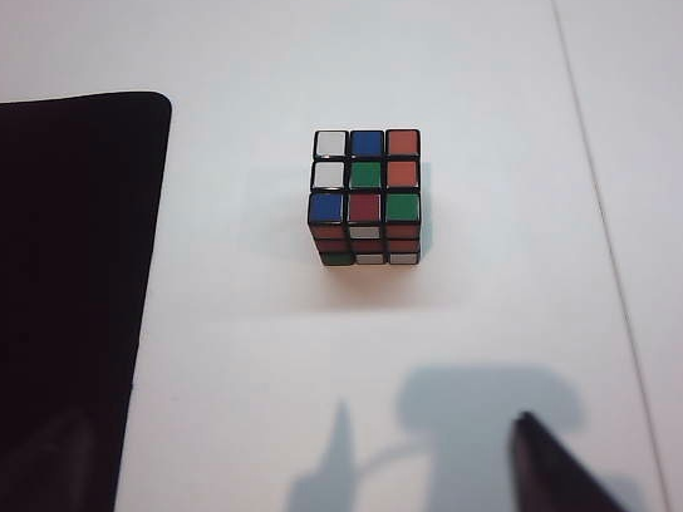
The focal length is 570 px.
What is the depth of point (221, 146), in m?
0.38
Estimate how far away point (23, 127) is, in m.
0.39
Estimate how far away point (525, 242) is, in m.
0.34
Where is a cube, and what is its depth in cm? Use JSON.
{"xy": [365, 218], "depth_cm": 28.3}
